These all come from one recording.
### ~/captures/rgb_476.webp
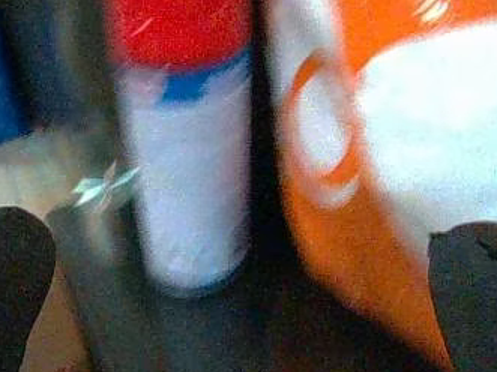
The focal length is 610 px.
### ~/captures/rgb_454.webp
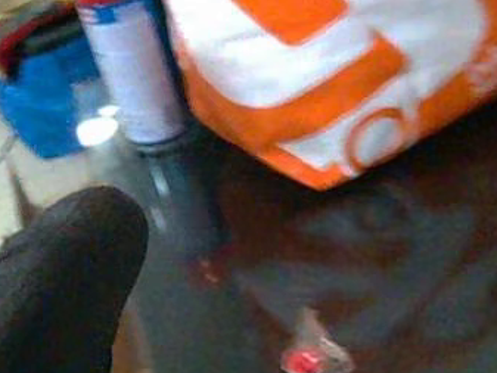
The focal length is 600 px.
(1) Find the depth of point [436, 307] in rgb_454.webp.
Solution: It's roughly 34 cm from the lens.
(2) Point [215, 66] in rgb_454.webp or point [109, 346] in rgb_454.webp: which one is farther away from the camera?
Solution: That would be point [215, 66] in rgb_454.webp.
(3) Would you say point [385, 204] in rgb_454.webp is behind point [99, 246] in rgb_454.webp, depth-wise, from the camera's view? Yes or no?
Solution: yes
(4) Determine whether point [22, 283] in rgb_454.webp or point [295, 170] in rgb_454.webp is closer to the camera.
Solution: Point [22, 283] in rgb_454.webp.
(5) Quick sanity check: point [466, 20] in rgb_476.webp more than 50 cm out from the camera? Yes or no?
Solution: no
